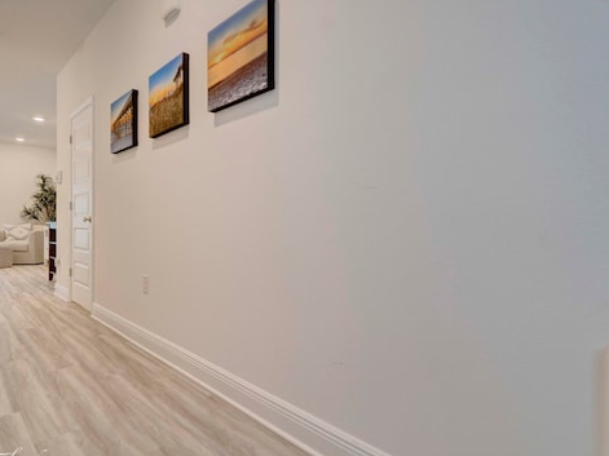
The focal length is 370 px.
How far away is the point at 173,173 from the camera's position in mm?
2165

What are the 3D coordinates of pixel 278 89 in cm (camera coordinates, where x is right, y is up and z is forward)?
(-11, 56, 151)

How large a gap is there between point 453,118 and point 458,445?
2.86 ft

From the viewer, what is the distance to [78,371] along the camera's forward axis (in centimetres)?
195

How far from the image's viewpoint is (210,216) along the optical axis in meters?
1.86

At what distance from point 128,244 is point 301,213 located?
1780 mm

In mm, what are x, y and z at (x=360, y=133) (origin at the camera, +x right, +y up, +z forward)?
(179, 309, 1225)

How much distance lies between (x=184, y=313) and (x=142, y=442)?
77 centimetres

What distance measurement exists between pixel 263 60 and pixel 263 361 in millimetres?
1267

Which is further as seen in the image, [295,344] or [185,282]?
[185,282]

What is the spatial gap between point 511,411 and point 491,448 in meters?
0.12

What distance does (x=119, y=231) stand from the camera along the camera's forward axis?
2.76 metres

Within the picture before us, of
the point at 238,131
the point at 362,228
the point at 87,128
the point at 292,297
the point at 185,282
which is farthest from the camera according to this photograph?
the point at 87,128

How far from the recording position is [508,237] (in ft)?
3.03

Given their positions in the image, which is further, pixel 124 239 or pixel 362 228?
pixel 124 239

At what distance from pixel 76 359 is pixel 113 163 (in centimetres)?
155

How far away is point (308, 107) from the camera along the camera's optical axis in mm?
1393

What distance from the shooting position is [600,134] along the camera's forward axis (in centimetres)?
82

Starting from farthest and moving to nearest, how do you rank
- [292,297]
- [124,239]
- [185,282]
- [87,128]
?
[87,128] > [124,239] > [185,282] > [292,297]

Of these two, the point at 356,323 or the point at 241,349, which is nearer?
the point at 356,323

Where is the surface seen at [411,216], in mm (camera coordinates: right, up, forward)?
(310, 33, 1096)

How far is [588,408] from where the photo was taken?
81 cm

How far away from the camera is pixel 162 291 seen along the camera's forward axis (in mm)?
2233
